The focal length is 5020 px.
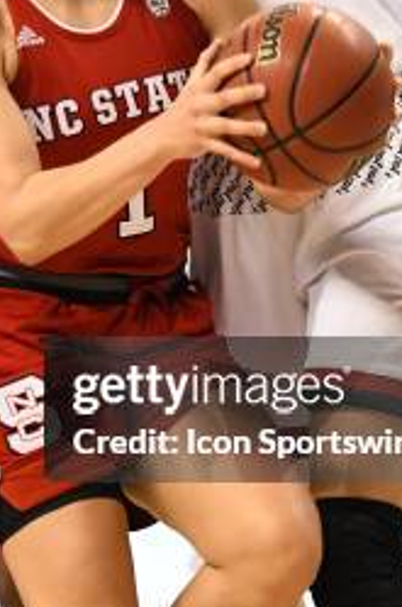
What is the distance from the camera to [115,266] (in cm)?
856

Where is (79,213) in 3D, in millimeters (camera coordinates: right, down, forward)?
(-192, -142, 7892)

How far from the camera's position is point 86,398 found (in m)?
8.44

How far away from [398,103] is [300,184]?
0.88 meters

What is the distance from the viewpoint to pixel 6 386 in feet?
27.8

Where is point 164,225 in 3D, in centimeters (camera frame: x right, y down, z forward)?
(-6, -13, 858)

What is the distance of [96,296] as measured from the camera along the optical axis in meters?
8.55

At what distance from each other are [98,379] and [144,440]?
14 centimetres

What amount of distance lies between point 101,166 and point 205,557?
0.85 meters

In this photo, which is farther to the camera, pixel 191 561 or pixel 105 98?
pixel 191 561

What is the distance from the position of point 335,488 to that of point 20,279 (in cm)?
65

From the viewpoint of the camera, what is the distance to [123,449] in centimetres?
844

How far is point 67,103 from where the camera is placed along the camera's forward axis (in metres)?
8.45

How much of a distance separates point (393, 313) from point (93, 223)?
36.9 inches

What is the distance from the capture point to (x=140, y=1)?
8621 millimetres

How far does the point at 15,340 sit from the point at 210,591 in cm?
57

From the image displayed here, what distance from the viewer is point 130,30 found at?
856cm

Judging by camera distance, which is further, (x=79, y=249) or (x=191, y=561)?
(x=191, y=561)

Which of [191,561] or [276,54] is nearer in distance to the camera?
[276,54]

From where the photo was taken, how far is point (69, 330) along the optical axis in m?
8.54

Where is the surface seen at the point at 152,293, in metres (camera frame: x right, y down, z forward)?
(-0.08, -0.02, 8.67)
